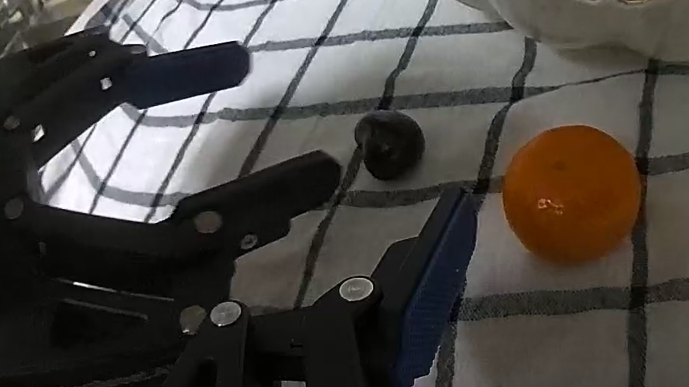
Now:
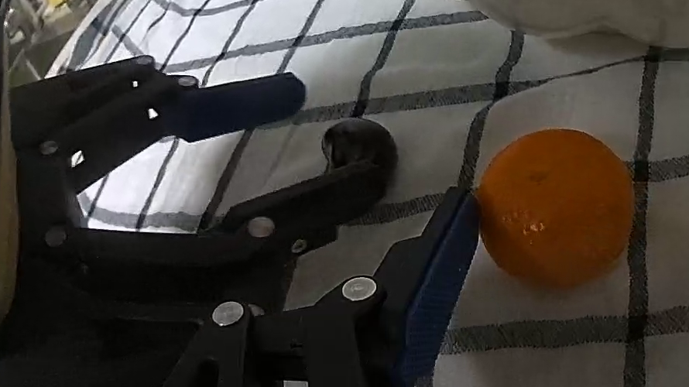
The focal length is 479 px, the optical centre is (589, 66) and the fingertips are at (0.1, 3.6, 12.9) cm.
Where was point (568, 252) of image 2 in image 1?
[583, 232]
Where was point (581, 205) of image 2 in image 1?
[597, 186]
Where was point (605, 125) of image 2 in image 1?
[613, 126]
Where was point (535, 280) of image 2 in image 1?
[551, 255]
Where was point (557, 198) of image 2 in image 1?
[577, 185]
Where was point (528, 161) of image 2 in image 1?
[551, 153]
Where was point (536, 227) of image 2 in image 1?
[557, 209]
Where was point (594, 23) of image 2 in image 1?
[607, 37]
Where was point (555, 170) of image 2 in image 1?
[576, 161]
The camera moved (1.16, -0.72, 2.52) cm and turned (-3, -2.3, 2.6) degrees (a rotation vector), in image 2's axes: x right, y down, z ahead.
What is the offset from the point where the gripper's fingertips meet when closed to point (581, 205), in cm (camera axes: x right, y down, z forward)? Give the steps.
Match in image 1: (597, 186)
Lens distortion: small
Without the rotation = (597, 186) rotated by (3, 2.3, -2.6) degrees = (621, 159)
Parallax in y = 159 − 205 = -46 px
Pixels from centre = 159 − 66 = 93 px
Depth = (focal length × move down − pixels from centre × move ahead) ÷ parallax = (479 × (-0.72) − 93 × 2.52) ÷ (-46) = (-344.88 − 234.36) ÷ (-46) = -579.24 ÷ (-46) = 12.6 cm
Right of the camera = (x − centre x) × depth ÷ focal length = (581 − 589) × 12.6 ÷ 479 = -0.2 cm
Down from the camera = (y − centre y) × depth ÷ focal length = (205 − 66) × 12.6 ÷ 479 = 3.7 cm
From the fingertips = (right, down, depth) − fingertips = (-0.2, 3.7, 12.6) − (0.1, 3.6, 12.9) = (-0.3, 0.1, -0.3) cm
Would closing now pinch that exact spot? yes
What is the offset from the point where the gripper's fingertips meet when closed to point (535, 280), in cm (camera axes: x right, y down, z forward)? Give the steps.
Match in image 1: (551, 255)
Lens distortion: too large to triangulate
Depth by eye ≈ 12.0 cm
Right of the camera ≈ -1.5 cm
Down from the camera ≈ 5.8 cm
From the fingertips = (right, down, depth) − fingertips = (-1.5, 5.8, 12.0) − (0.1, 3.6, 12.9) = (-1.6, 2.2, -0.9) cm
Would closing now pinch that exact spot? no
